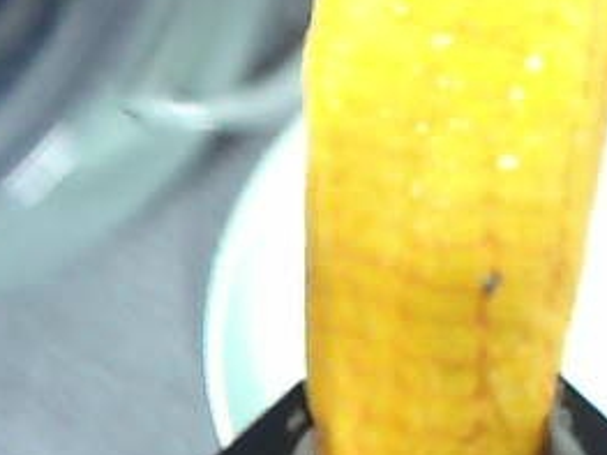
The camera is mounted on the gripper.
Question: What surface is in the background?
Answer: It is a plain grey surface, probably a tabletop.

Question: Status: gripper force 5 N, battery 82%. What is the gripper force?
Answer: 5 N

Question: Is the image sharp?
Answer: No, it is blurry, with some very bright, washed-out areas.

Question: Say whether point (555, 400) is located less than 0.2 meters from the camera that shot this. Reply YES or NO.
Answer: YES.

Question: So how far is the corn at (460, 282) from point (555, 400) in m?
Answer: 0.02 meters.

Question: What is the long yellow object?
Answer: An ear of corn

